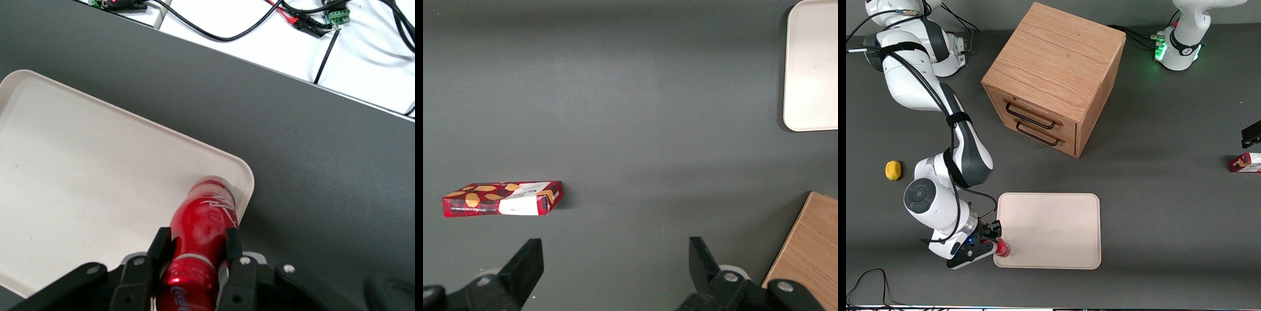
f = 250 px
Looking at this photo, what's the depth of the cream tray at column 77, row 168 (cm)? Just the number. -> 33.6
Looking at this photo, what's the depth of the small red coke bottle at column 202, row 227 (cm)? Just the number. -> 14.3
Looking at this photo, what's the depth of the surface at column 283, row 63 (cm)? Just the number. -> 34.2
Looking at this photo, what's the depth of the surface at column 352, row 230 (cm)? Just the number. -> 30.4
